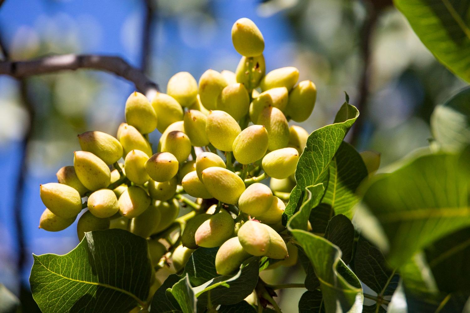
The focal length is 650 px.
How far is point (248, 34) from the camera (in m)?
0.35
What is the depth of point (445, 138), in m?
0.26
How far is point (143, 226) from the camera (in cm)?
33.7
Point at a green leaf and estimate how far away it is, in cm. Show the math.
Location: (319, 156)
Endpoints: (282, 222), (350, 105)
Span in the image = √((350 − 282)² + (222 − 105)²) = 135 px
Physical span ≈ 6.4 cm
Depth = focal length × physical span / span in the image = 650 × 6.4 / 135 = 30.8 cm
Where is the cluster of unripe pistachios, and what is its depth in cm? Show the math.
Location: (195, 163)
Endpoints: (45, 229), (314, 105)
Span in the image = √((314 − 45)² + (229 − 105)²) = 296 px
Physical span ≈ 15.1 cm
Depth = focal length × physical span / span in the image = 650 × 15.1 / 296 = 33.2 cm
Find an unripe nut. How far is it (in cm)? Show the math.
Location: (223, 184)
Endpoints: (202, 170), (239, 195)
Span in the image = √((239 − 202)² + (195 − 170)²) = 45 px
Physical span ≈ 2.1 cm
Depth = focal length × physical span / span in the image = 650 × 2.1 / 45 = 30.3 cm
